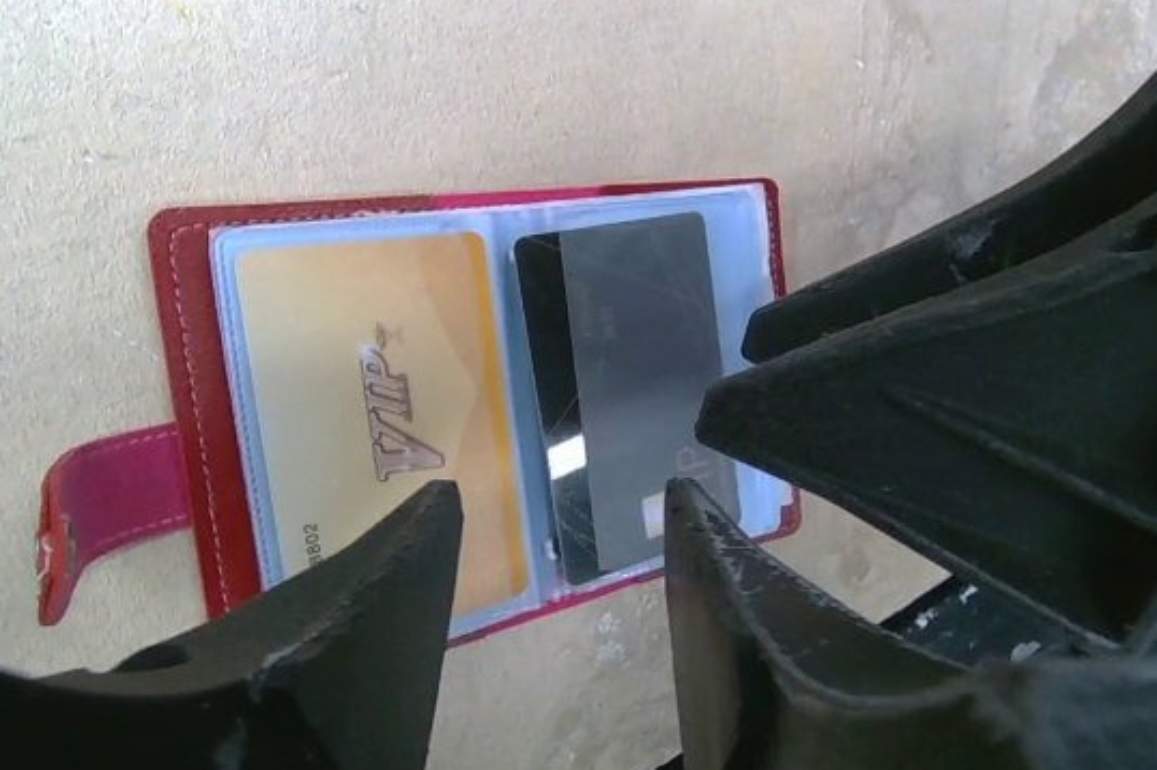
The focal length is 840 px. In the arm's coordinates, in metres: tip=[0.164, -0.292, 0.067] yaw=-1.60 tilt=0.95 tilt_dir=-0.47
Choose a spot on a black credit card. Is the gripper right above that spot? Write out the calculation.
Black credit card: pixel (618, 297)
Where the gripper would land: (458, 466)
Error right in the image ≈ 0.040 m
Error up in the image ≈ 0.039 m
Image right, in the arm's axes = (cos(yaw), sin(yaw)) = (cos(-1.60), sin(-1.60)) = (-0.029, -1.000)
Image up, in the arm's axes = (-sin(yaw), cos(yaw)) = (1.000, -0.029)
Move = error right × image right + error up × image up = 0.040 × (-0.029, -1.000) + 0.039 × (1.000, -0.029) = (0.038, -0.041) m
New position = tip + move = (0.164, -0.292) + (0.038, -0.041) = (0.202, -0.333) m
Distance to move = √(0.038² + (-0.041)²) = 0.056 m
Lined up (within 0.02 m)? 0.056 ≥ 0.02, so no
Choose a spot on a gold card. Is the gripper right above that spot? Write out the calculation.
Gold card: pixel (373, 345)
Where the gripper would land: (458, 466)
Error right in the image ≈ -0.019 m
Error up in the image ≈ 0.027 m
Image right, in the arm's axes = (cos(yaw), sin(yaw)) = (cos(-1.60), sin(-1.60)) = (-0.029, -1.000)
Image up, in the arm's axes = (-sin(yaw), cos(yaw)) = (1.000, -0.029)
Move = error right × image right + error up × image up = -0.019 × (-0.029, -1.000) + 0.027 × (1.000, -0.029) = (0.028, 0.018) m
New position = tip + move = (0.164, -0.292) + (0.028, 0.018) = (0.192, -0.274) m
Distance to move = √(0.028² + 0.018²) = 0.033 m
Lined up (within 0.02 m)? 0.033 ≥ 0.02, so no
